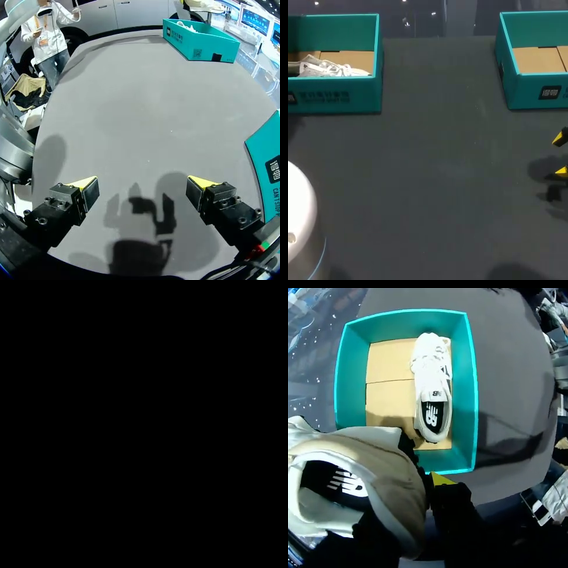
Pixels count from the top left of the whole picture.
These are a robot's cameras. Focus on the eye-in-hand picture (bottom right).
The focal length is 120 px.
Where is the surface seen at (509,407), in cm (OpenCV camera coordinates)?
(29.4, -7.3, 36.7)

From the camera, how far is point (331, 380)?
32.6 centimetres

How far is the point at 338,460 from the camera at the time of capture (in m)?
0.07

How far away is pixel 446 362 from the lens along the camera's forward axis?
0.27 metres

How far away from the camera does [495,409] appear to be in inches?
14.44

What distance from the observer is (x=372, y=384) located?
0.33m

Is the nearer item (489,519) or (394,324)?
(394,324)

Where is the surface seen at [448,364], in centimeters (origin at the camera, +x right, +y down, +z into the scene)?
(5.2, -15.7, 27.5)

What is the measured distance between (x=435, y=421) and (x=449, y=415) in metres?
0.06

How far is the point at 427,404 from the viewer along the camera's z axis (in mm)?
300

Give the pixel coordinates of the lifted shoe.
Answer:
[342, 483]

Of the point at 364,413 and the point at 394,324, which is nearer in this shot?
the point at 394,324

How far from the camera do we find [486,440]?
1.259 ft

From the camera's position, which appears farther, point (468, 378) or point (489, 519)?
point (489, 519)

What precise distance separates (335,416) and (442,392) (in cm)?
23.7

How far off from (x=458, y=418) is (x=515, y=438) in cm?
28.1

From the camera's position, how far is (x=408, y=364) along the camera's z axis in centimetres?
32.5

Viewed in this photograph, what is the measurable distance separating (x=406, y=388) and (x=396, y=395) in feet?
0.12
